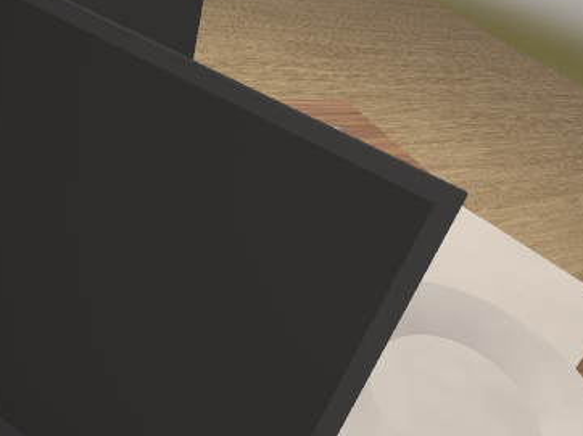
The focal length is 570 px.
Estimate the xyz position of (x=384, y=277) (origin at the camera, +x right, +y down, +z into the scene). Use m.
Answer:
(0.036, 0.023, 0.221)

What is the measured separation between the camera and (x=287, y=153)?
0.230 m

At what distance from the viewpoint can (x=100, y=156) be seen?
25.8 cm

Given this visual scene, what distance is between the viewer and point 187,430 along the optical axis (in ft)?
0.823

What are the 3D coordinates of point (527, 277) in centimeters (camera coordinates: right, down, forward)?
(22.9, 5.8, 55.2)

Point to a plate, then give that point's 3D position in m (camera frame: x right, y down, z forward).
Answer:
[487,433], at (0.131, 0.144, 0.379)

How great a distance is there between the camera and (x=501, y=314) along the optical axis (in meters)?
0.463

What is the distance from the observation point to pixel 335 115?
0.745 meters

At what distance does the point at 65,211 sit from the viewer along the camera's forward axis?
26.5 cm

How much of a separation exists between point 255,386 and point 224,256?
0.057 meters

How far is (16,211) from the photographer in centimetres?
27.4

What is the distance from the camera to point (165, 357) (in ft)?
0.829
